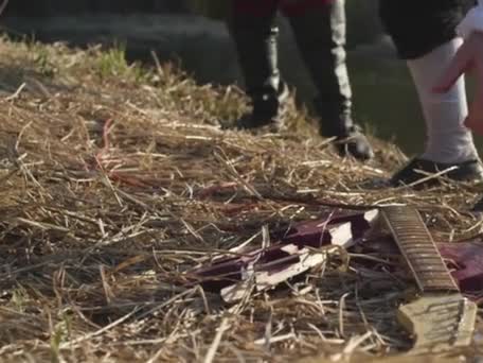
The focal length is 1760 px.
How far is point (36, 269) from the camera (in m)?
4.16
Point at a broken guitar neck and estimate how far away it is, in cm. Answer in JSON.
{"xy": [434, 288], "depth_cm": 389.5}
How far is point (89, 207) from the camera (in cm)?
454.4
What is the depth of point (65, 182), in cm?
483.0
